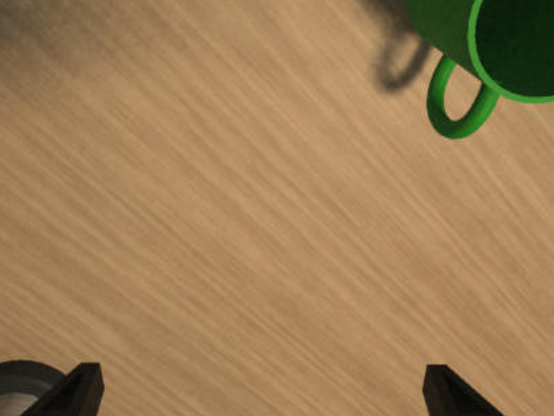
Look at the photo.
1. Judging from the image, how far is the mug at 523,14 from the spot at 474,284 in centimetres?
about 20.6 cm
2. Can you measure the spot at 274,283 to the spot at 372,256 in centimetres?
about 7.8 cm
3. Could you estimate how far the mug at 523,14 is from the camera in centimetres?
about 32.8 cm
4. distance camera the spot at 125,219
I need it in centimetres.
about 39.7 cm
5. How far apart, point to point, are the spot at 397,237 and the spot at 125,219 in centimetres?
about 20.0 cm
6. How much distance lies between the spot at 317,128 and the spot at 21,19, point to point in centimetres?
about 19.8 cm
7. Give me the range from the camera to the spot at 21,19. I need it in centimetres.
about 32.7 cm
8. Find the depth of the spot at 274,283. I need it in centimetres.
about 43.0 cm
